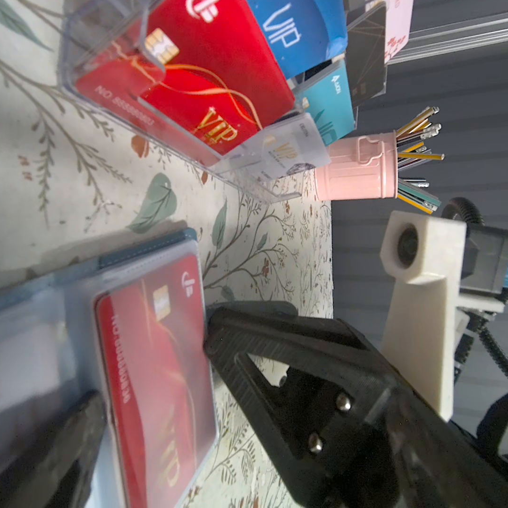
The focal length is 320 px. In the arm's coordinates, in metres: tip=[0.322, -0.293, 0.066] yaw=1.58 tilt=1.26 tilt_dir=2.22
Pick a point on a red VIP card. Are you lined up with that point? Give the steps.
Red VIP card: pixel (151, 314)
Going straight down, the gripper lands at: (137, 392)
Gap right in the image: about 0.005 m
Gap up in the image: about 0.024 m
Image right, in the arm's axes = (cos(yaw), sin(yaw)) = (cos(1.58), sin(1.58)) = (-0.009, 1.000)
Image up, in the arm's axes = (-sin(yaw), cos(yaw)) = (-1.000, -0.009)
Move = gap right * image right + gap up * image up = 0.005 * (-0.009, 1.000) + 0.024 * (-1.000, -0.009) = (-0.024, 0.005) m
Target = tip + move = (0.322, -0.293) + (-0.024, 0.005) = (0.298, -0.288) m
Distance to move = sqrt((-0.024)^2 + 0.005^2) = 0.025 m
Lined up (within 0.02 m)? 0.025 >= 0.02, so no
